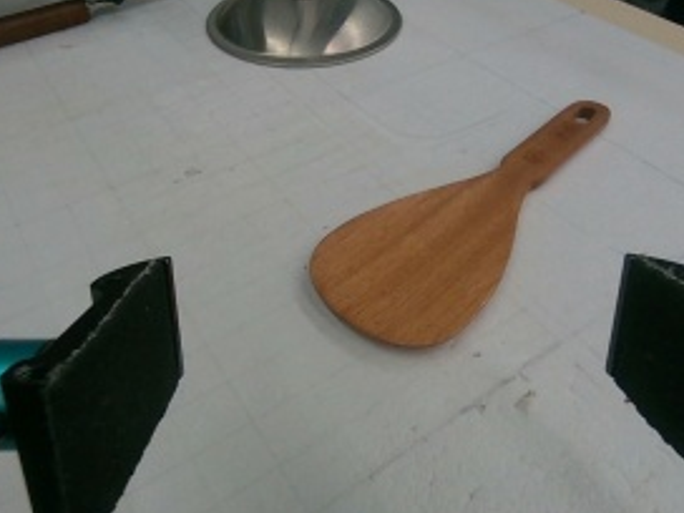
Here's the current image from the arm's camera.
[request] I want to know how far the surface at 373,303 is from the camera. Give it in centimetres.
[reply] 22.3 cm
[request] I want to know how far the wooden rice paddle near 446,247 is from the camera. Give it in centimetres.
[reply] 24.6 cm
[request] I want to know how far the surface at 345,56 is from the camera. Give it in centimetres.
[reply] 37.5 cm
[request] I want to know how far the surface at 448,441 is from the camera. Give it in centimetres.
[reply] 19.1 cm
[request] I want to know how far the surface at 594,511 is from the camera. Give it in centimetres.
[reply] 17.5 cm
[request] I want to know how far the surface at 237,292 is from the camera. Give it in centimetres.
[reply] 23.7 cm
